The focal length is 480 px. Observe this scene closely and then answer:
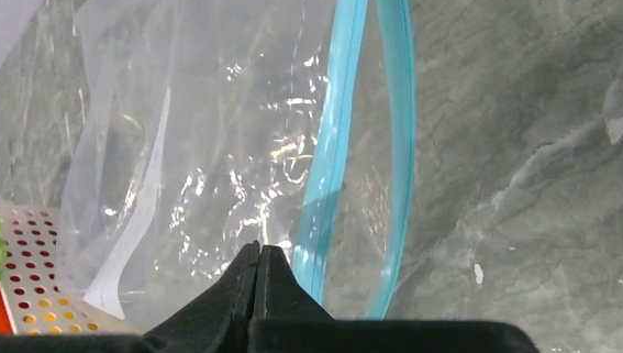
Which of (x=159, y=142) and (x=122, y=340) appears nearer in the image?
(x=122, y=340)

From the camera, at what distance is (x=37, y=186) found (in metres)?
0.54

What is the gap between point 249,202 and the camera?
11.61 inches

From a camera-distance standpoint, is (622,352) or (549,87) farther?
(549,87)

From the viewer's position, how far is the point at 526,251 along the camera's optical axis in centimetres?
19.2

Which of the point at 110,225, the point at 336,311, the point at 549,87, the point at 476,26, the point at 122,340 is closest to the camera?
the point at 122,340

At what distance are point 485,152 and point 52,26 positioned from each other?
1.723 ft

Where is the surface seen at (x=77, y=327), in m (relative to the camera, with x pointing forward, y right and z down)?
(0.364, -0.187, 0.120)

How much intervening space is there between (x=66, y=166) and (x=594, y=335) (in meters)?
0.48

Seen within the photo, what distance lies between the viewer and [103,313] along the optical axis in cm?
38.9

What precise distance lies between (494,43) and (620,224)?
86mm

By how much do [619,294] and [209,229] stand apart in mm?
229

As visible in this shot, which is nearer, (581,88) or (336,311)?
(581,88)

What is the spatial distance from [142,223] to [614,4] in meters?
0.32

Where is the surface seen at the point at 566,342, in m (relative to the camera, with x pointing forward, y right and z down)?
(0.181, 0.095, 0.062)

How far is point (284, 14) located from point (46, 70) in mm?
388

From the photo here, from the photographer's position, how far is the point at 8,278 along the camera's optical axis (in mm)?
367

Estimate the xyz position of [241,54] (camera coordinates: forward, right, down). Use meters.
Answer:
(0.311, -0.046, -0.079)

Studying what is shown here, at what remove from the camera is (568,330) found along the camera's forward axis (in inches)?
7.12

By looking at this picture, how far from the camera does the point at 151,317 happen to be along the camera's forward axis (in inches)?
13.87

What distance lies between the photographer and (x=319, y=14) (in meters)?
0.27

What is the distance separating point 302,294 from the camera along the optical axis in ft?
0.33

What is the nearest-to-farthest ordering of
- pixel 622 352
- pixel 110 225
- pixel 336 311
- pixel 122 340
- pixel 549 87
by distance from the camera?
1. pixel 122 340
2. pixel 622 352
3. pixel 549 87
4. pixel 336 311
5. pixel 110 225
